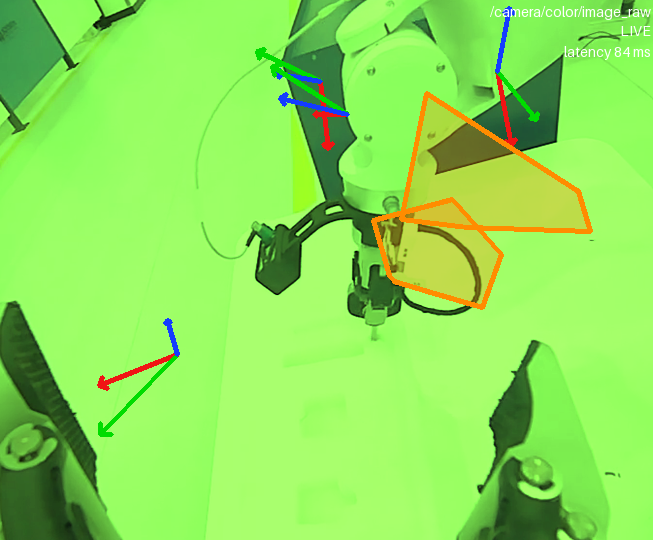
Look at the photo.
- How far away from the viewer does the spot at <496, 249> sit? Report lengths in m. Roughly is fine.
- About 0.6 m
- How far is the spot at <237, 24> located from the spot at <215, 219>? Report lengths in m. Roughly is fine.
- About 2.7 m
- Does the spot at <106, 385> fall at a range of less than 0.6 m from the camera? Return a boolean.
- False
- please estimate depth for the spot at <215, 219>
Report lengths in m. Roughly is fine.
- About 2.0 m
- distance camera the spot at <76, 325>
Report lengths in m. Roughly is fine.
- About 1.8 m
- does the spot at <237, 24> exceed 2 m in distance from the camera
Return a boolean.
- True
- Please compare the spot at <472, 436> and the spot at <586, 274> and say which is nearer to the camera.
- The spot at <472, 436>
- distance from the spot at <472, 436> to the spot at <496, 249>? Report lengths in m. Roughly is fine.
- About 0.3 m
